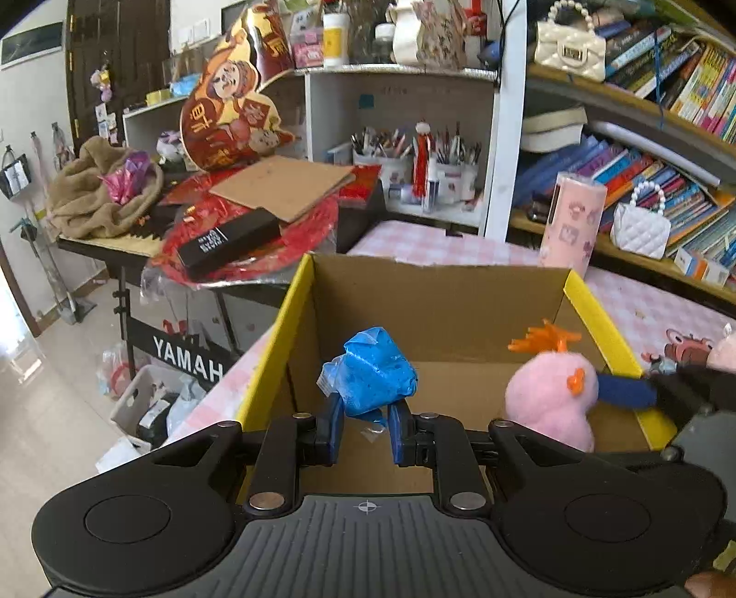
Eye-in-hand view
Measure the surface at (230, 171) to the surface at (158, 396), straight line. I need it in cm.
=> roughly 87.5 centimetres
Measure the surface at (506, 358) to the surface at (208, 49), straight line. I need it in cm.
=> roughly 113.0 centimetres
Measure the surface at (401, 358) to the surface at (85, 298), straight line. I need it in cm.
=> roughly 252.0 centimetres
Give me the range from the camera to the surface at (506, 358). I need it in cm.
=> roughly 34.1 centimetres
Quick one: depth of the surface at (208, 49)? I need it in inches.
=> roughly 28.2 inches
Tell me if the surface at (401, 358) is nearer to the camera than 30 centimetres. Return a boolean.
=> true
